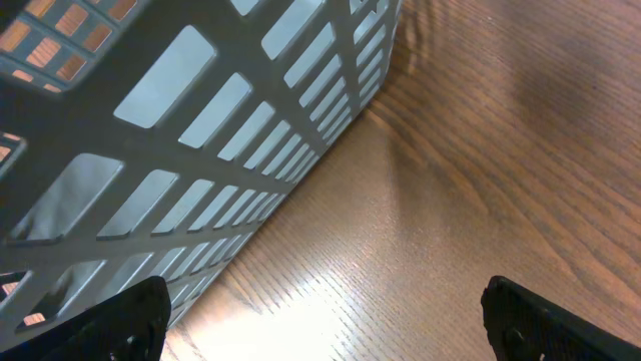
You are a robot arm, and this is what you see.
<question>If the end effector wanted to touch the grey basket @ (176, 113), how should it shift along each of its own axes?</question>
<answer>36 millimetres left, 52 millimetres up, 10 millimetres forward</answer>
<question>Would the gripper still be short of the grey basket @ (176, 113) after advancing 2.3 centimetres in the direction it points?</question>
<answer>nope</answer>
